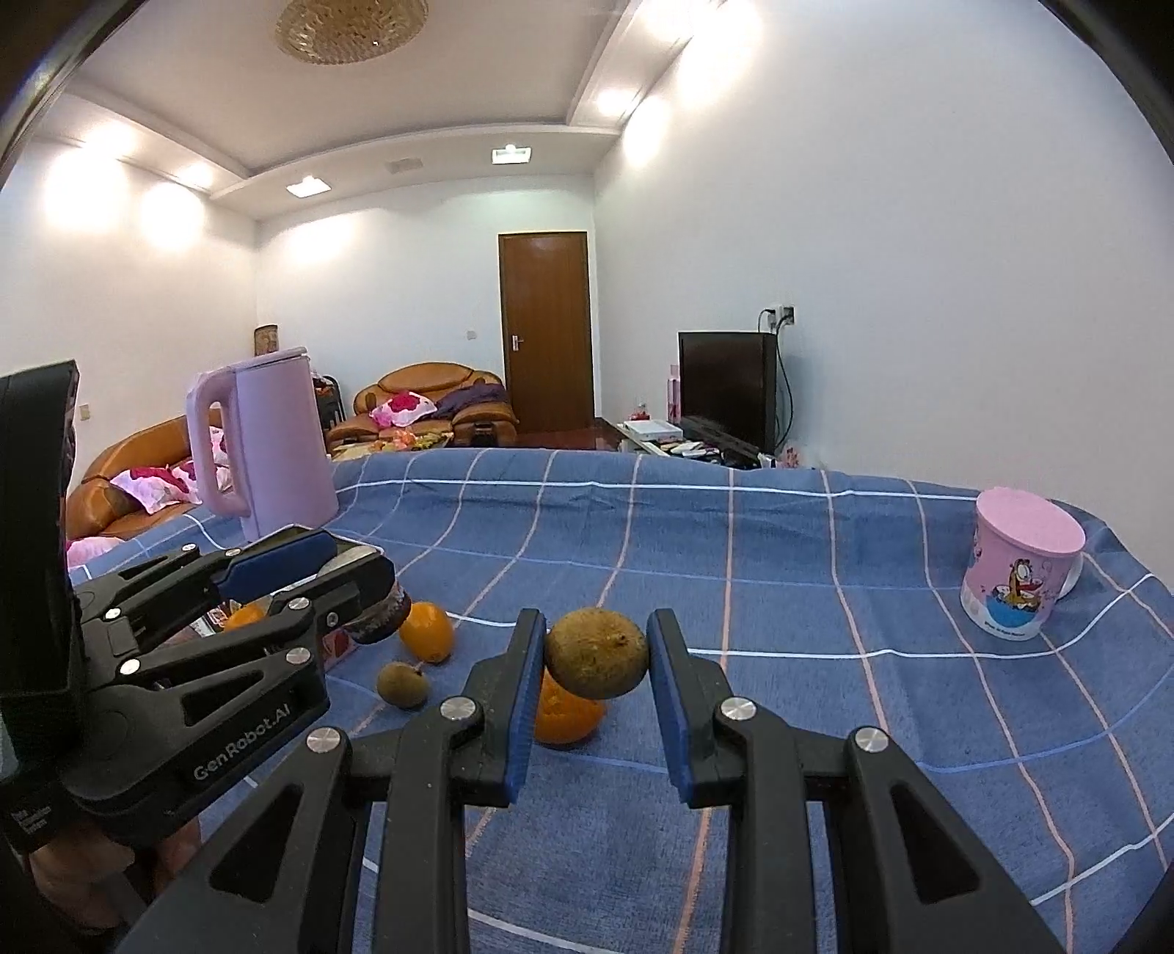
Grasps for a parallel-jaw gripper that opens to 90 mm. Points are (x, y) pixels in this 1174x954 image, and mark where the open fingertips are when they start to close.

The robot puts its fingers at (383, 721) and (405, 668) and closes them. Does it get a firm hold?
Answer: Yes

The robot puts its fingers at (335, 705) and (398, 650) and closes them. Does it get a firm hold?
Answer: No

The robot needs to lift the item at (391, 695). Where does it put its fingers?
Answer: [[376, 727], [437, 664]]

